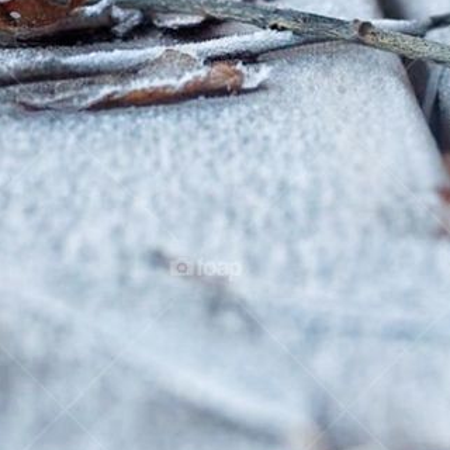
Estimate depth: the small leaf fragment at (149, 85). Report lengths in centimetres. 31.5 centimetres.
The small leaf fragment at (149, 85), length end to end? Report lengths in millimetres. 41 millimetres.
